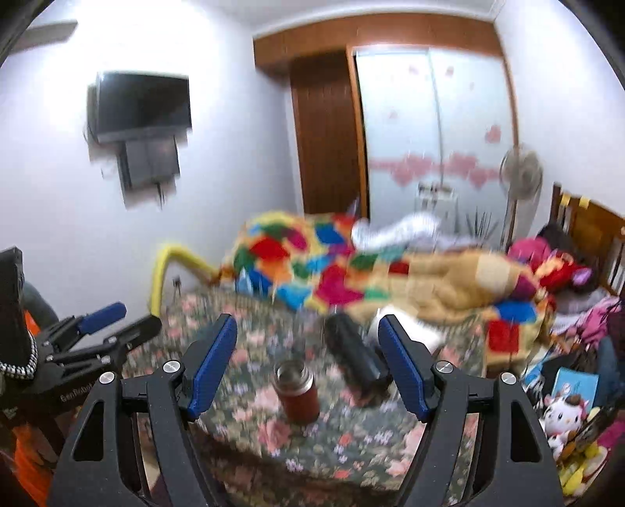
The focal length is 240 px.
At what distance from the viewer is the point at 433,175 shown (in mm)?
1842

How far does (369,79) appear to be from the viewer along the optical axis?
66.70 inches

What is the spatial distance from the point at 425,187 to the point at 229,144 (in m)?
1.702

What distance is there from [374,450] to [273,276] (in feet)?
2.295

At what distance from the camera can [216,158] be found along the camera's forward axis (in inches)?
68.22

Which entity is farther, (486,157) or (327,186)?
(327,186)

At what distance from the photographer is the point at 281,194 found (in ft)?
9.153

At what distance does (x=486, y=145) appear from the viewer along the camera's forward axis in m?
1.490

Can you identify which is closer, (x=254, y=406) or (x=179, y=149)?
(x=254, y=406)

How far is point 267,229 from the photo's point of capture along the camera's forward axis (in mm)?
1108

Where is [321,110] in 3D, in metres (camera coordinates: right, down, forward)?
(0.204, -1.777, 2.517)

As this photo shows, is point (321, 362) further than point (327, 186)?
No

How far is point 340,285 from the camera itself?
0.823m

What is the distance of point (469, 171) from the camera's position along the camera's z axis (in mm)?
1665

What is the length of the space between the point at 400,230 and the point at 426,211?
838 mm

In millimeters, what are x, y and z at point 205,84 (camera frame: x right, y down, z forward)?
(-790, -1388, 1439)

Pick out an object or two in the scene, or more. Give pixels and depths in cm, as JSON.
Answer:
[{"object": "floral bedspread", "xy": [352, 449], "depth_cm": 27.3}]

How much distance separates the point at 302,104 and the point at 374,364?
9.967 feet
